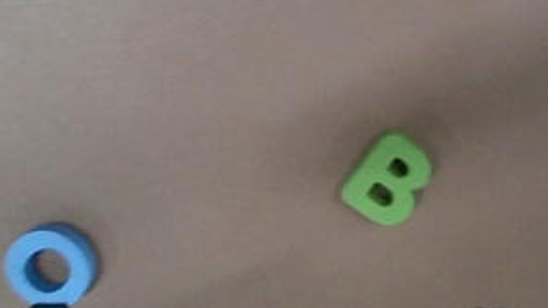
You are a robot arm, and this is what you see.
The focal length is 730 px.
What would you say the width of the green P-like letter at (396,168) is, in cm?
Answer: 2.3 cm
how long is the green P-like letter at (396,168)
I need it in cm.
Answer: 3.2 cm
